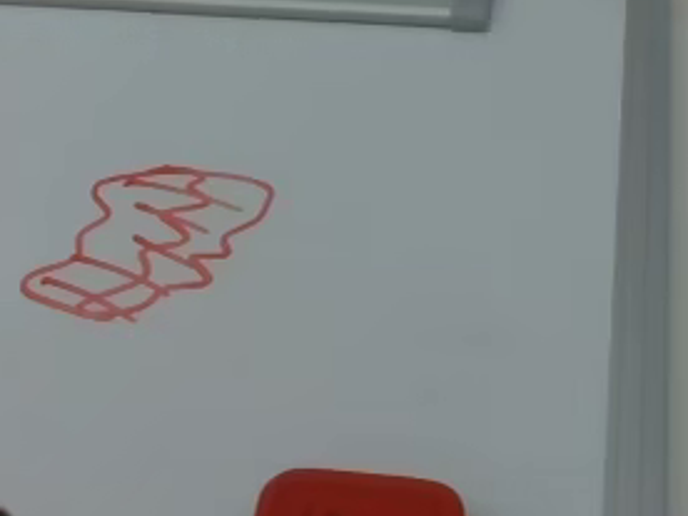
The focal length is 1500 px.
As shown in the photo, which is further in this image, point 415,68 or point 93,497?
point 415,68

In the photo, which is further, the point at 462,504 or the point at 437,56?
the point at 437,56

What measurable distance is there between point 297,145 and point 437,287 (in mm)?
86

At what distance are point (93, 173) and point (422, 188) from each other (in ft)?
0.381

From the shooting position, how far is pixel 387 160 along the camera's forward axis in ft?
1.745

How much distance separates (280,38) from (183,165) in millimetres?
75

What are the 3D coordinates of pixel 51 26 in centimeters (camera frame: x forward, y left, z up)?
(59.9, 11.4, 9.1)

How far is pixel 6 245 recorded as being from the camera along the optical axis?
0.519m

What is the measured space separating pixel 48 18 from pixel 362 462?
25.2 cm

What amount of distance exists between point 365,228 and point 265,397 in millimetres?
76

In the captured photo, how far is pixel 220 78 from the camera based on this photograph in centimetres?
57.0

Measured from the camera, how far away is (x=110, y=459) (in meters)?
0.455

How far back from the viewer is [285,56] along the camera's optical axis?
1.888 feet

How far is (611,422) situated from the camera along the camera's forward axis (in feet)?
1.460

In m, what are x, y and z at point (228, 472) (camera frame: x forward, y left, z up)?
(0.447, 0.033, -0.062)

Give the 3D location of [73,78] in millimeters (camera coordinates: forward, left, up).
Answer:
(577, 101, 68)

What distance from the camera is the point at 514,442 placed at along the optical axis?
1.453 ft

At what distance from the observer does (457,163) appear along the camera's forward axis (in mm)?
528

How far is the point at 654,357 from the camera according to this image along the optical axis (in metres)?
0.462

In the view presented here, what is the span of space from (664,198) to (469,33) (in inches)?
4.45
